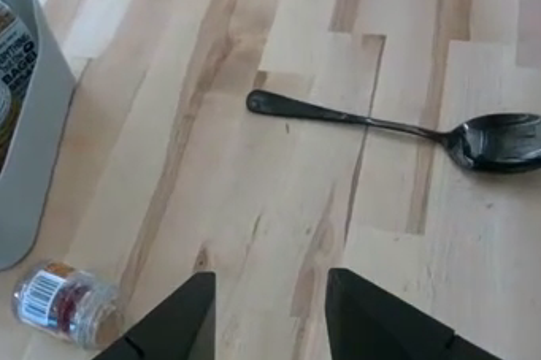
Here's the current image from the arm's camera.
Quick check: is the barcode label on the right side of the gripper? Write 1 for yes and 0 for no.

0

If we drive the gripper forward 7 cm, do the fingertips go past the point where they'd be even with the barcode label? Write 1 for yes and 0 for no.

0

